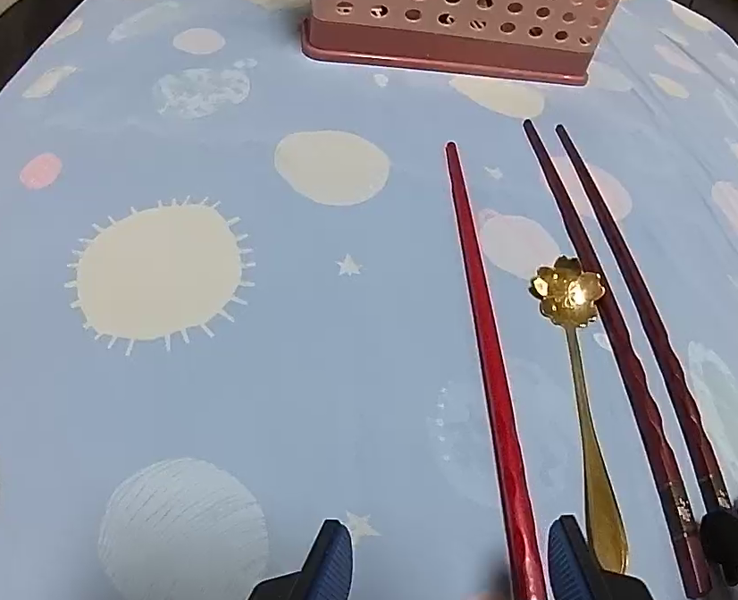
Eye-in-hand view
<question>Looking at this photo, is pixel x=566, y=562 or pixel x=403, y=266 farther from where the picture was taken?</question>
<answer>pixel x=403, y=266</answer>
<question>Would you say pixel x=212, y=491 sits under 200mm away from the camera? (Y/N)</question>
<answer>Y</answer>
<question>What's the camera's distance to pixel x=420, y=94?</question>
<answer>281mm</answer>
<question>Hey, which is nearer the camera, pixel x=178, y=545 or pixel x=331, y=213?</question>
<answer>pixel x=178, y=545</answer>
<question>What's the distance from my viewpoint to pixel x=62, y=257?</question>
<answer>187mm</answer>
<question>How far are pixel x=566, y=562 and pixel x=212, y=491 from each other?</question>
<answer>96mm</answer>
